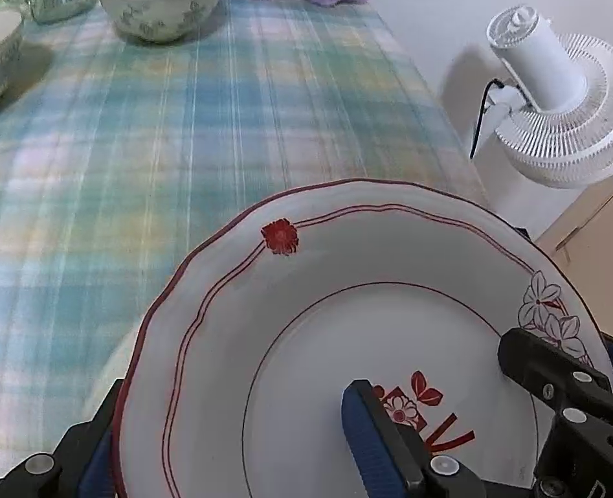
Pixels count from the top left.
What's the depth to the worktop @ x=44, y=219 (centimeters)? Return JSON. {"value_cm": 20.7}
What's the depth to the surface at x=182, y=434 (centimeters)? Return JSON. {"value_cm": 9.0}
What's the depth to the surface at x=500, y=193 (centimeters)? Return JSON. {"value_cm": 103.8}
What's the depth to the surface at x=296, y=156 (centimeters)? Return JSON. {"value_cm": 27.2}
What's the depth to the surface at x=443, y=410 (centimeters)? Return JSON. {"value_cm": 12.9}
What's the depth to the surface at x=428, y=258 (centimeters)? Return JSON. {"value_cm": 15.1}
